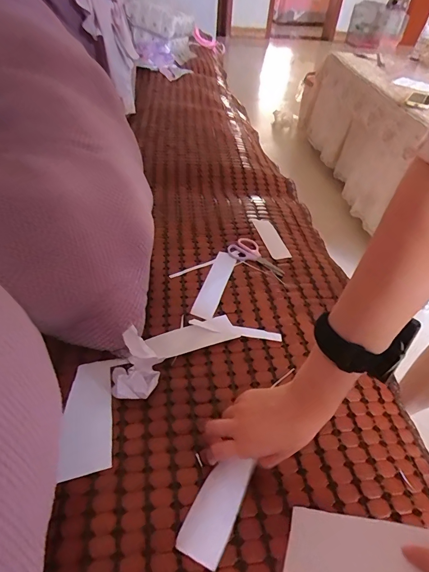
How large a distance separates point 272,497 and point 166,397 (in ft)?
0.54

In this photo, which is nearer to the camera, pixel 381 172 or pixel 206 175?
pixel 206 175

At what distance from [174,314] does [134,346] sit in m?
0.14

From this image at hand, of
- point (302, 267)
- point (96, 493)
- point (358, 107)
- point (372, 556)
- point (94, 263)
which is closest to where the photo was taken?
point (372, 556)

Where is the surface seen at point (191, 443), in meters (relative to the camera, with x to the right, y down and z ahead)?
(-0.027, 0.186, 0.407)

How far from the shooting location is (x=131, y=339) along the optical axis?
16.01 inches

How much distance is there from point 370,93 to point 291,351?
1.35 m

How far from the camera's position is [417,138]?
1143 mm

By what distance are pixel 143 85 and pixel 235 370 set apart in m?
1.09

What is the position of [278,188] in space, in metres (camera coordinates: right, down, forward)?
(0.161, -0.245, 0.872)

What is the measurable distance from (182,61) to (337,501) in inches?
66.85

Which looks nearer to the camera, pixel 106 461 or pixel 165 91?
pixel 106 461

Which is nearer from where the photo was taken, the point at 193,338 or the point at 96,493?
the point at 96,493

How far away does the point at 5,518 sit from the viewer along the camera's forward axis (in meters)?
0.32

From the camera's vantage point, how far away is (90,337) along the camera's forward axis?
44.9 centimetres

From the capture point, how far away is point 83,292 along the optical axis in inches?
16.69

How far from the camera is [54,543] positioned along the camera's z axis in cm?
32.0

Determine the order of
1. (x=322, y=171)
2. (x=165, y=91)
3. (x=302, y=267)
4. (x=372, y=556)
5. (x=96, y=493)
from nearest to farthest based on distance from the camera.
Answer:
(x=372, y=556)
(x=96, y=493)
(x=302, y=267)
(x=165, y=91)
(x=322, y=171)

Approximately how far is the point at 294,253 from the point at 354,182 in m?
0.96

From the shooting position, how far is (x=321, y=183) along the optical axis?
2.08 m

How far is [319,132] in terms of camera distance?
68.88 inches

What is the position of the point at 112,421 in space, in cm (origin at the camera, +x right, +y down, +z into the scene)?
(-12.2, 16.3, 41.6)

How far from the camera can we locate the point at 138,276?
1.609 ft
